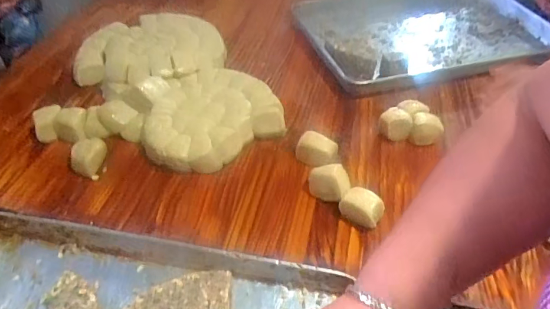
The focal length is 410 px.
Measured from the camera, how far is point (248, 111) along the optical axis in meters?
0.796

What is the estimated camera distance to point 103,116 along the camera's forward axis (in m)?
0.787

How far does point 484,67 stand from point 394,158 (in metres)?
0.333

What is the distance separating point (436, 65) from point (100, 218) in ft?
2.680

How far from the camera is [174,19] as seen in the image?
1020mm

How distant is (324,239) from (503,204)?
33.9cm

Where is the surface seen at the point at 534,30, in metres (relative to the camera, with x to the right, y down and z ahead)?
(0.688, -0.330, 1.101)

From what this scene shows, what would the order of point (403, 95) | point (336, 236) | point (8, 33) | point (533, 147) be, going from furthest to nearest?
point (8, 33) → point (403, 95) → point (336, 236) → point (533, 147)

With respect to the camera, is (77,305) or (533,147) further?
(77,305)

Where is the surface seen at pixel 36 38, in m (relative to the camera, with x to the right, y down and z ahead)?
(-0.610, -0.298, 1.060)

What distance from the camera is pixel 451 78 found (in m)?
0.909

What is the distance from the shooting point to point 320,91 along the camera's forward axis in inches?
36.02

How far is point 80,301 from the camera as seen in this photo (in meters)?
0.544

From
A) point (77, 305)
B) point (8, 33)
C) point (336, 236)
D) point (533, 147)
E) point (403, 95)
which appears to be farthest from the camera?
point (8, 33)

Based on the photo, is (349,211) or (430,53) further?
(430,53)

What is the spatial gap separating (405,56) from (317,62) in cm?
21.3

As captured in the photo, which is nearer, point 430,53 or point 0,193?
point 0,193

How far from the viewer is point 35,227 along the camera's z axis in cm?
65.3

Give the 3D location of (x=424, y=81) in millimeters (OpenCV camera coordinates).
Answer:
(324, -159, 898)

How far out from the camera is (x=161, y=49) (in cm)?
94.1

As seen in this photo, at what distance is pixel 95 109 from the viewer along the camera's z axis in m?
0.784

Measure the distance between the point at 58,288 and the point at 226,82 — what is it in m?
0.483

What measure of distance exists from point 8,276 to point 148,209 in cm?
22.5
